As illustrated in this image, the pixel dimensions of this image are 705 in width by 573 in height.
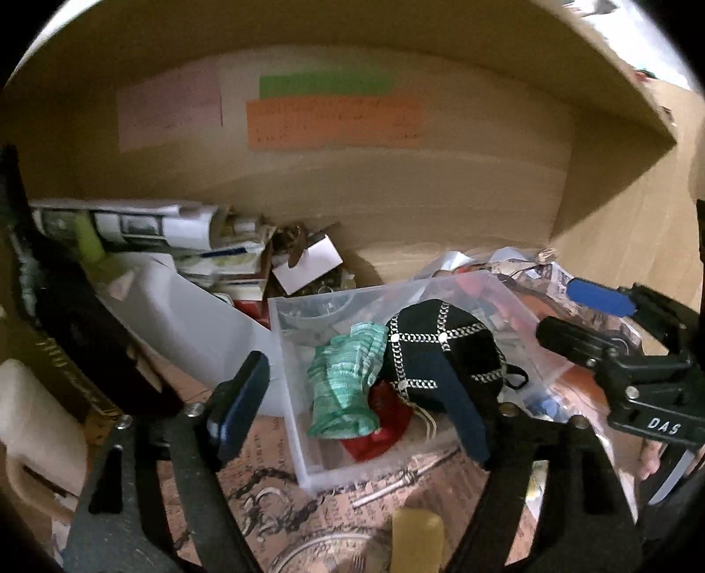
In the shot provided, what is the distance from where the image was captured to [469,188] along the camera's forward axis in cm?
35.2

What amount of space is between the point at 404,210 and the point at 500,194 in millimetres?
167

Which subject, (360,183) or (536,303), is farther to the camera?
(536,303)

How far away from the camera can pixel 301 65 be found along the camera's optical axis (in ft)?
0.721

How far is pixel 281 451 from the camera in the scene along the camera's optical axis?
199 mm

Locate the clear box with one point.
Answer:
(304, 459)

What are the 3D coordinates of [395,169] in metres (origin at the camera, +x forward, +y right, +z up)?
(0.318, 0.053, 0.148)

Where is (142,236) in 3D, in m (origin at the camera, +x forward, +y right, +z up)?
(0.170, -0.173, 0.041)

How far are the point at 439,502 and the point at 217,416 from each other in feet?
0.652

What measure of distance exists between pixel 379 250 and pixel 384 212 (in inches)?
2.30

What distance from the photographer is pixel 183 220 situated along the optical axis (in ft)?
0.582

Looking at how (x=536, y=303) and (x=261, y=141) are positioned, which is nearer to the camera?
(x=261, y=141)

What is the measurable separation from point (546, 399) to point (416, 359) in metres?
0.175

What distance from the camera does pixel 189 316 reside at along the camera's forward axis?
206 mm

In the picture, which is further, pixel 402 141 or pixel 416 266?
pixel 416 266

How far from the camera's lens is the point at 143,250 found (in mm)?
179

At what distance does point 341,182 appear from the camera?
316 millimetres

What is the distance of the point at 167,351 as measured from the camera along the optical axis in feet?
0.627

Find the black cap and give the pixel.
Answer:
(441, 348)
